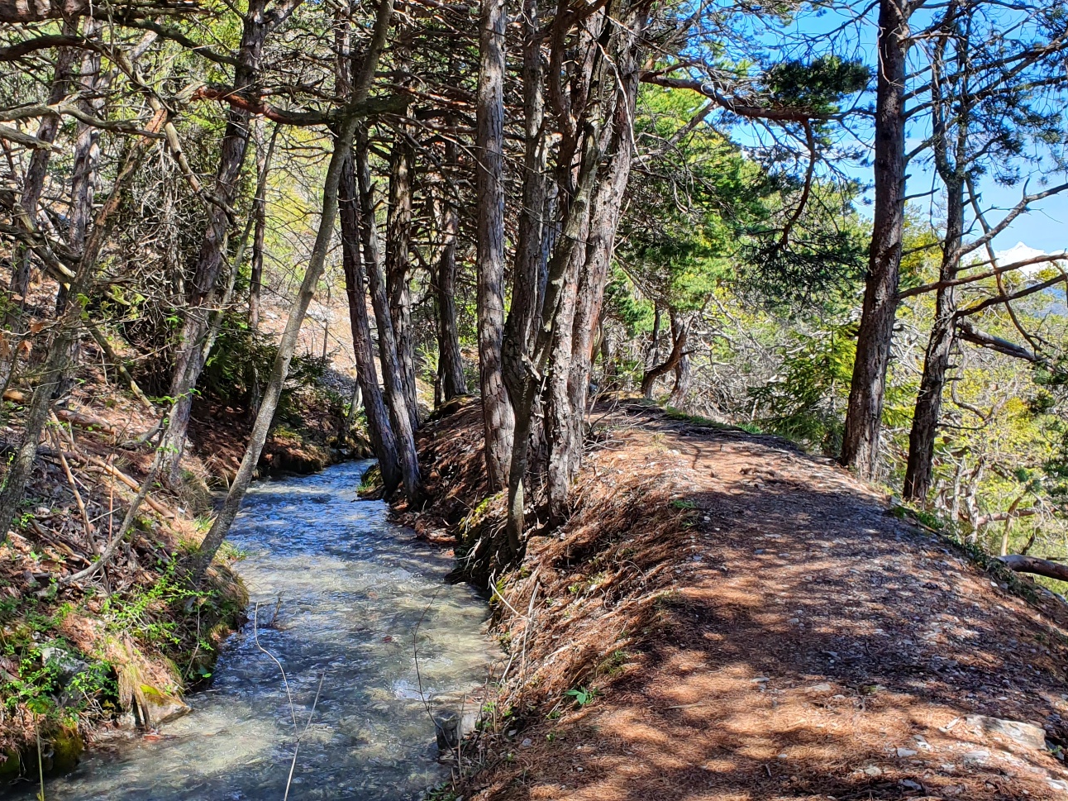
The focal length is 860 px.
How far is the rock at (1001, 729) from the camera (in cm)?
408.2
